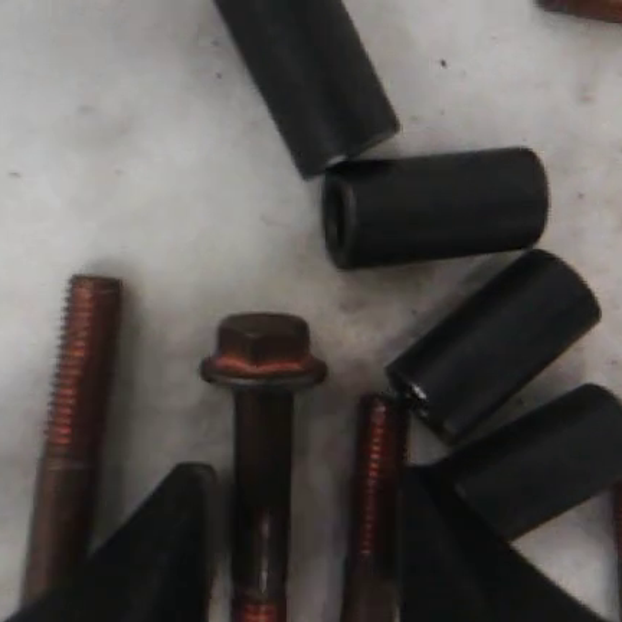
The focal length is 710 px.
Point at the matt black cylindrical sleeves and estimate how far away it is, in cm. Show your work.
Pixel: (435, 208)
Opposite edges: (321, 216), (548, 200)
Size in the image = sqrt((548 - 321)^2 + (216 - 200)^2) = 228 px
Actual size ≈ 3.4 cm
Depth = focal length * actual size / size in the image = 710 * 3.4 / 228 = 10.6 cm
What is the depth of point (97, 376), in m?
0.103
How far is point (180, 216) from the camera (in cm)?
11.2
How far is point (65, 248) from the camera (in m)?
0.109
